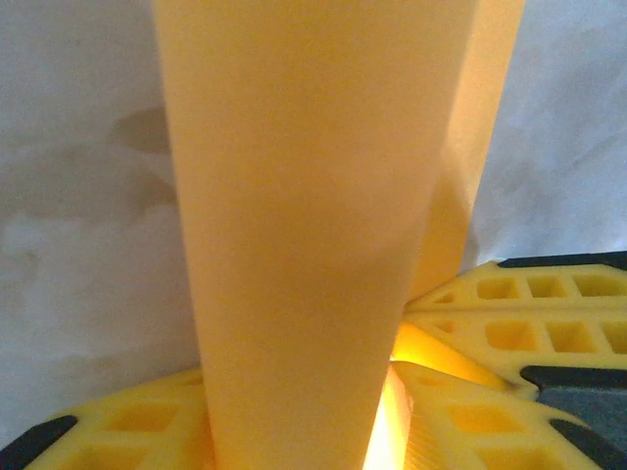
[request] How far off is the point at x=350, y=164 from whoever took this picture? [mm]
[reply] Roughly 47 millimeters from the viewpoint.
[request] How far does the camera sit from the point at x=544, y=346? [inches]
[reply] 3.4 inches from the camera.
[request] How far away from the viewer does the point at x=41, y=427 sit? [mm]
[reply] That's 62 millimeters.
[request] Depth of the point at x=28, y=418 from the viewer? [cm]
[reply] The camera is 7.3 centimeters from the point at x=28, y=418.
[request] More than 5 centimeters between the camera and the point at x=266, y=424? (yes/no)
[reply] Yes.
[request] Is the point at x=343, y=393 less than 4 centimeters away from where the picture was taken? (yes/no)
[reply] No.
